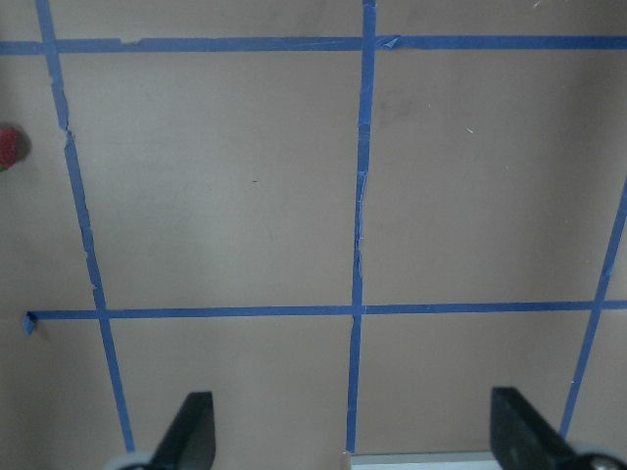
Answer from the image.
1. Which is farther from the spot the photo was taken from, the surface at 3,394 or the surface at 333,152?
the surface at 3,394
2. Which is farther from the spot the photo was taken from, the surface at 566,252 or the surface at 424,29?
the surface at 566,252
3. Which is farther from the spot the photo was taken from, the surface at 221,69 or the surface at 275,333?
the surface at 275,333
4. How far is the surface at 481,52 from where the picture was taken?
35.5 cm
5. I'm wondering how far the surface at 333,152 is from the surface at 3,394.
42.0 cm
